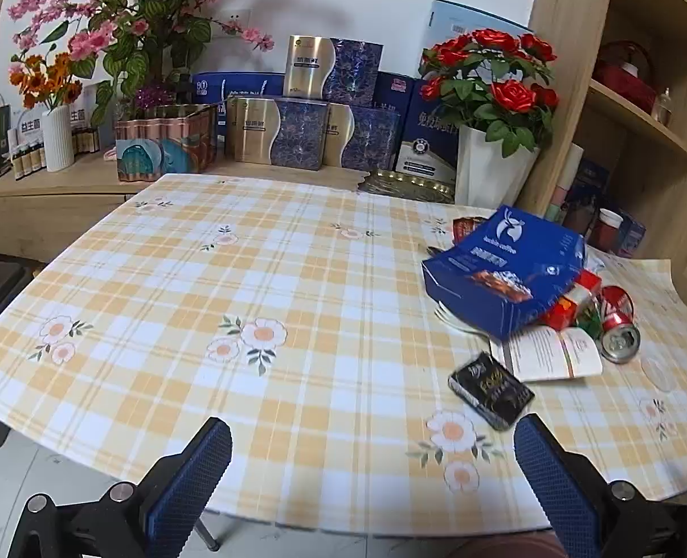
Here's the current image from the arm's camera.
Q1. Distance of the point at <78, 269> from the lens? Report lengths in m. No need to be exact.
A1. Somewhere near 0.33 m.

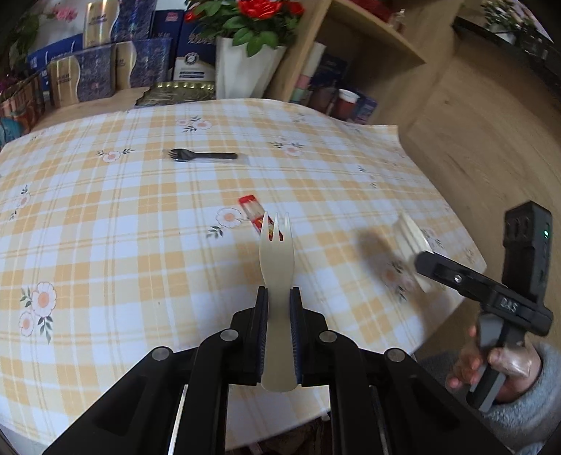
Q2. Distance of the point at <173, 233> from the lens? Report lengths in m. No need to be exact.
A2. Somewhere near 0.22 m.

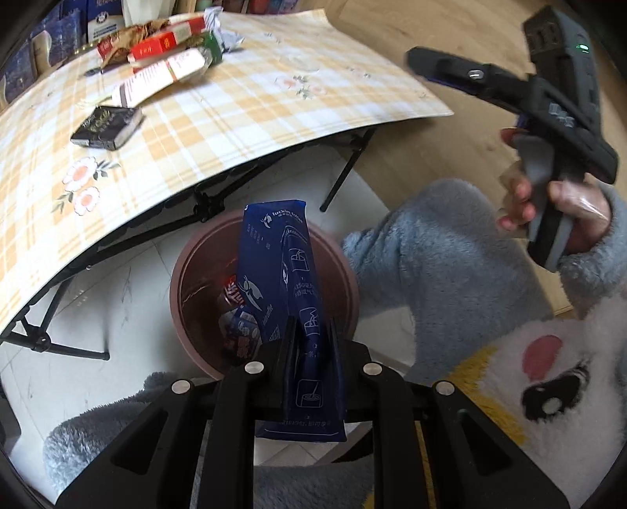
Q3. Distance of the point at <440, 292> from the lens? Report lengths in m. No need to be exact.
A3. Somewhere near 0.25 m.

